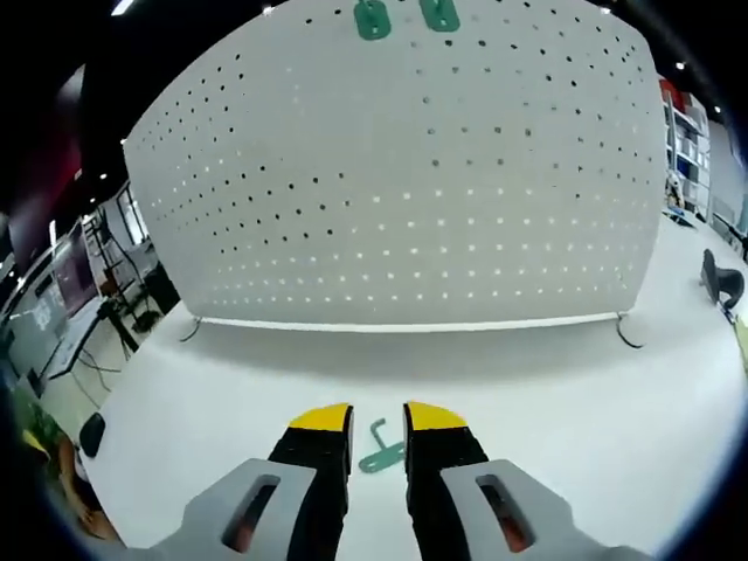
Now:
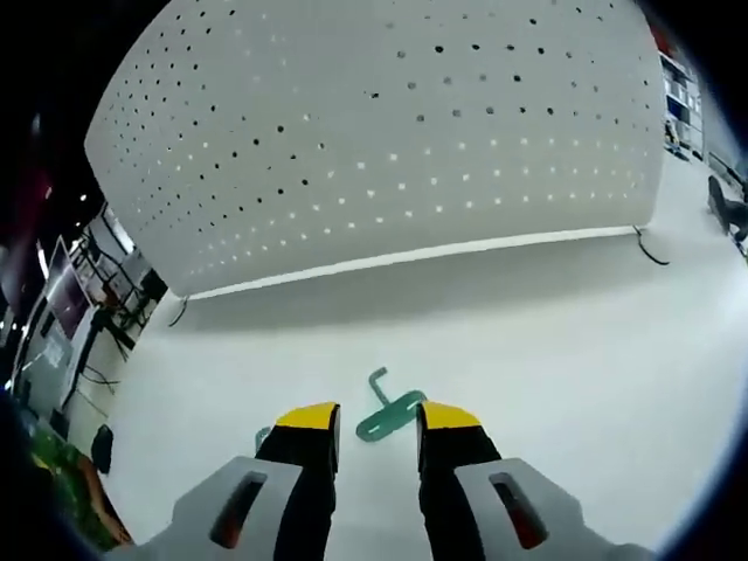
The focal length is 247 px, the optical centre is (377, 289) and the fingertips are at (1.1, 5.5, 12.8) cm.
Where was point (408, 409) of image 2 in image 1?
[401, 452]
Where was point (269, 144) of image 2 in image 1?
[302, 190]
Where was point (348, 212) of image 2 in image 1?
[364, 266]
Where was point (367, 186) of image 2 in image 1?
[384, 246]
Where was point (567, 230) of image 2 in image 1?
[554, 318]
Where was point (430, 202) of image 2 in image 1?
[437, 270]
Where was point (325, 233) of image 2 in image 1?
[340, 280]
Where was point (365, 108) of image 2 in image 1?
[390, 173]
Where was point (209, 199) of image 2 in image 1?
[237, 225]
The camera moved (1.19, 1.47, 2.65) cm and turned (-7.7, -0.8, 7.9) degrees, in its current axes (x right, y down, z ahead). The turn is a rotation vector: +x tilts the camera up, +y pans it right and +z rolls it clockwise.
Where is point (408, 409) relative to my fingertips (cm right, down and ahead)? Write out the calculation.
Same point in image 1: (401, 452)
Lens distortion: too large to triangulate
Depth by eye ≈ 12.7 cm
Right of the camera ≈ 1.7 cm
Down from the camera ≈ 6.8 cm
From the fingertips = (right, down, depth) - fingertips = (1.7, 6.8, 12.7) - (1.1, 5.5, 12.8) = (0.6, 1.3, -0.1) cm
Is that point where the fingertips would close? maybe
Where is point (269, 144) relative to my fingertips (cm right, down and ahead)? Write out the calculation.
Same point in image 1: (302, 190)
Lens distortion: too large to triangulate
Depth by eye ≈ 16.0 cm
Right of the camera ≈ -8.7 cm
Down from the camera ≈ -11.7 cm
From the fingertips = (right, down, depth) - fingertips = (-8.7, -11.7, 16.0) - (1.1, 5.5, 12.8) = (-9.8, -17.2, 3.2) cm
Is that point where the fingertips would close? no
